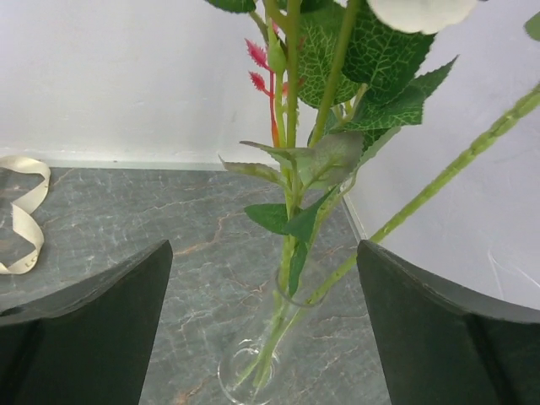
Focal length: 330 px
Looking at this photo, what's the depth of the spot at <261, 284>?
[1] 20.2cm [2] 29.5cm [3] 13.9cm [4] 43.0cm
4
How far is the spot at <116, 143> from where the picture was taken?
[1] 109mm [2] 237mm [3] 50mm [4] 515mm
4
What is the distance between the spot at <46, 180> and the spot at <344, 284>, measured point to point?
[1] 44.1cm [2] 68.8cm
1
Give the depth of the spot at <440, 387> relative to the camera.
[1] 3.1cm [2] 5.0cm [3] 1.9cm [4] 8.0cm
4
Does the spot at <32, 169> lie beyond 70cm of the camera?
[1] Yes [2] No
2
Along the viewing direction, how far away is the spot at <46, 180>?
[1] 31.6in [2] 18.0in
2
